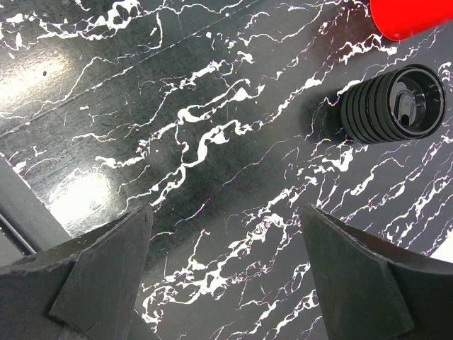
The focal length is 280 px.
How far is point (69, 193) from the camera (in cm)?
29.4
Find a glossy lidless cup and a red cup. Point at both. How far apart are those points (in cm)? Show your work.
Glossy lidless cup: at (398, 105), depth ≈ 34.3 cm
Red cup: at (400, 19), depth ≈ 39.0 cm
Gap across the image ≈ 13.8 cm
Depth gap = 39.0 − 34.3 = 4.7 cm
Distance = √(gap across the image² + depth gap²) = √(13.8² + 4.7²) = 14.6 cm
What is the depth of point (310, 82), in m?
0.39
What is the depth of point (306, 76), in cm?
38.3
